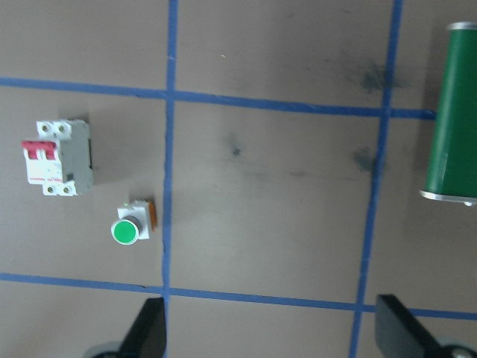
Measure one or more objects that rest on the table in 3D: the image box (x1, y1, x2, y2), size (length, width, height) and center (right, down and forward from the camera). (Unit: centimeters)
1. white circuit breaker: [22, 119, 93, 196]; [7.9, 3.9, 6.9]; [-18.9, -2.3, 37.3] cm

